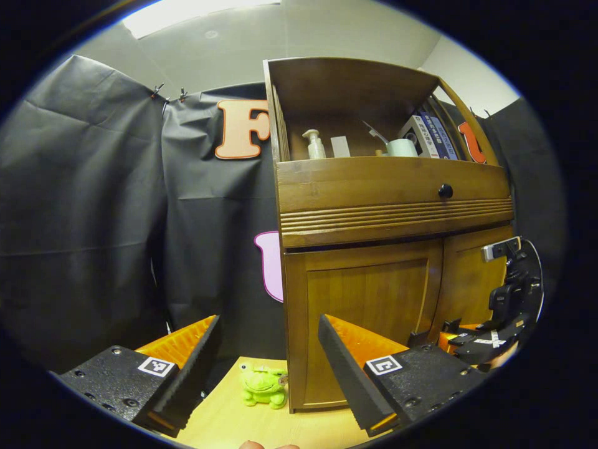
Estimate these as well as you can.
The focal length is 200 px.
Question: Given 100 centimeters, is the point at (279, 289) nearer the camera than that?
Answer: Yes.

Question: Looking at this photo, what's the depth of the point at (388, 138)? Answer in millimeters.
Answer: Roughly 665 millimeters.

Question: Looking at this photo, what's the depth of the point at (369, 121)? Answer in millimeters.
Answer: Roughly 674 millimeters.

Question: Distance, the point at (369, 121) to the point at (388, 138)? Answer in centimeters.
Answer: Roughly 10.8 centimeters.

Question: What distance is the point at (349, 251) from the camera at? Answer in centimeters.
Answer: Roughly 28.1 centimeters.

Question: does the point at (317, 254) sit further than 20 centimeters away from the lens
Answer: Yes.

